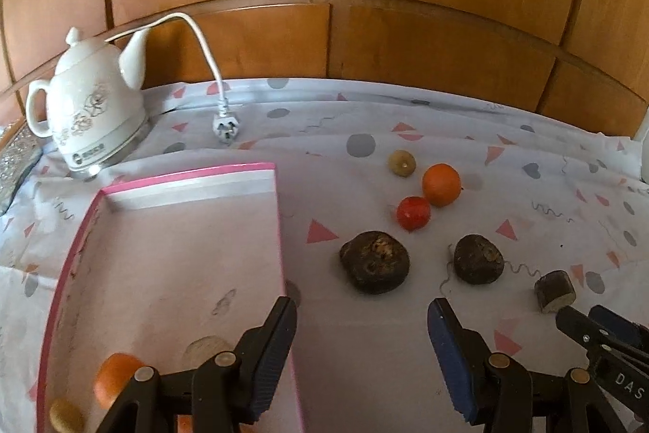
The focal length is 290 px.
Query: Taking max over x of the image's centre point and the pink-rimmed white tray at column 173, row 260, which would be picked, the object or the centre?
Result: the centre
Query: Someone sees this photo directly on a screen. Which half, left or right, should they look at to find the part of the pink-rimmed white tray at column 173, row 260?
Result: left
